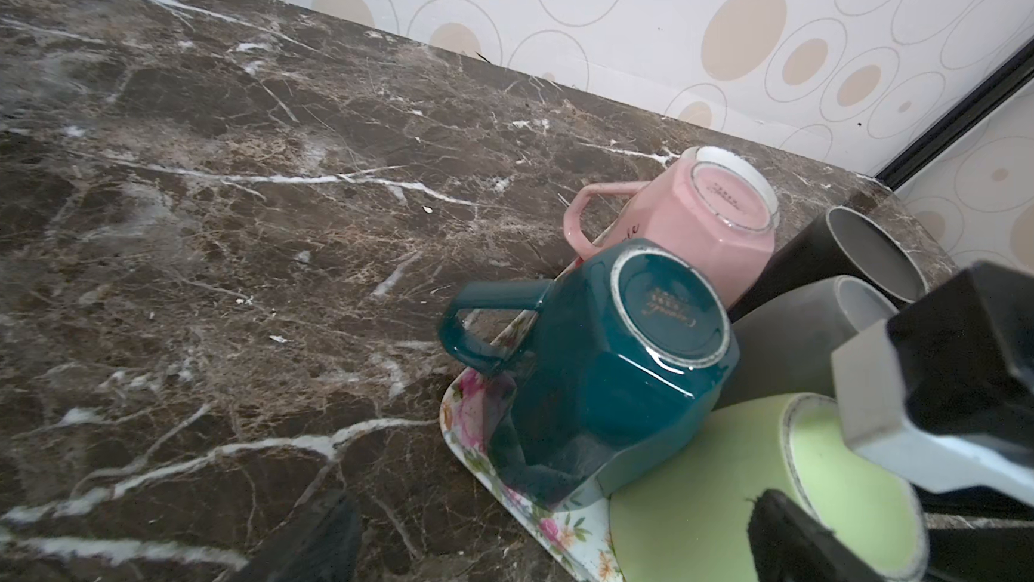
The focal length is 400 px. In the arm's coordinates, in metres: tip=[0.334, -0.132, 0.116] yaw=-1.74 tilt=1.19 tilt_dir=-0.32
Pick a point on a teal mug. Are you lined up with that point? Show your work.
Teal mug: at (614, 372)
Where the gripper would land if lowered vertically: (457, 578)
Offset right in the picture ≈ 0.023 m
Offset up in the picture ≈ 0.042 m
Picture right, in the arm's axes = (cos(yaw), sin(yaw)) = (cos(-1.74), sin(-1.74)) = (-0.168, -0.986)
Picture up, in the arm's axes = (-sin(yaw), cos(yaw)) = (0.986, -0.168)
Move = offset right * picture right + offset up * picture up = 0.023 * (-0.168, -0.986) + 0.042 * (0.986, -0.168) = (0.038, -0.030) m
Target = tip + move = (0.334, -0.132) + (0.038, -0.030) = (0.372, -0.162) m
Length of the move = sqrt(0.038^2 + (-0.030)^2) = 0.048 m
Lined up (within 0.02 m)? 0.048 >= 0.02, so no
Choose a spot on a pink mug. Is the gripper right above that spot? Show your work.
Pink mug: at (706, 211)
Where the gripper would land if lowered vertically: (457, 578)
Offset right in the picture ≈ 0.074 m
Offset up in the picture ≈ 0.121 m
Picture right, in the arm's axes = (cos(yaw), sin(yaw)) = (cos(-1.74), sin(-1.74)) = (-0.168, -0.986)
Picture up, in the arm's axes = (-sin(yaw), cos(yaw)) = (0.986, -0.168)
Move = offset right * picture right + offset up * picture up = 0.074 * (-0.168, -0.986) + 0.121 * (0.986, -0.168) = (0.107, -0.093) m
Target = tip + move = (0.334, -0.132) + (0.107, -0.093) = (0.441, -0.225) m
Length of the move = sqrt(0.107^2 + (-0.093)^2) = 0.142 m
Lined up (within 0.02 m)? 0.142 >= 0.02, so no
